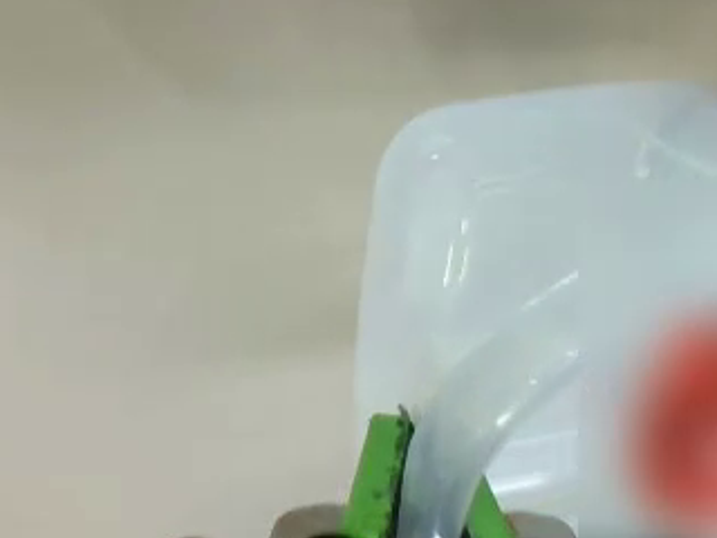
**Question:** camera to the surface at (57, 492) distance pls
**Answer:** It's about 41.8 centimeters away.

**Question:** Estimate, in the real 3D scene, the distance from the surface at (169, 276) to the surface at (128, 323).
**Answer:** Just about 3.2 centimeters.

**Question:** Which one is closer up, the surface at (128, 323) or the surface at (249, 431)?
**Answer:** That would be the surface at (128, 323).

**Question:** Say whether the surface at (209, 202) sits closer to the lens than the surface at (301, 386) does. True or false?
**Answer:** True.

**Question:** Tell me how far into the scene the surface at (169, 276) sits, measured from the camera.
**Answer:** 35.9 centimeters, roughly.

